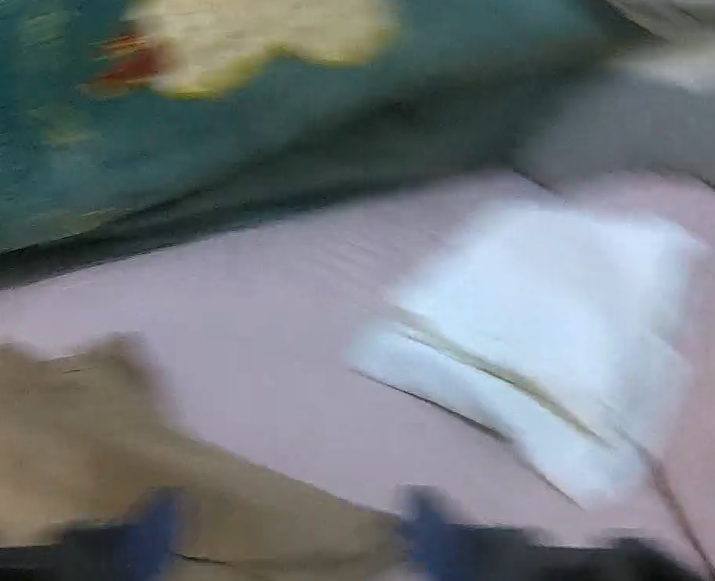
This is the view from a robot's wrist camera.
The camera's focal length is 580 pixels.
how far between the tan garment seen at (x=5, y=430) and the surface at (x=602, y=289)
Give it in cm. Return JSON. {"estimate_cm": 31}
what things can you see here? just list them white folded cloth, tan fabric, teal patterned fabric, pinkish surface, gripper tips
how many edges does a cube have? a cube has twelve edges.
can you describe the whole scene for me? it's a blurry view of several pieces of fabric on a pale pink surface. a white one lies on the right, a tan one is at the lower left, and a teal one with a cream and red pattern runs across the top left. the dark and blue tips of the gripper show along the bottom edge.
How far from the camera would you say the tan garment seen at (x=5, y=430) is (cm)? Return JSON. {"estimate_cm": 26}
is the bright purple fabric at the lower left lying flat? the fabric at the lower left is actually tan, not purple.
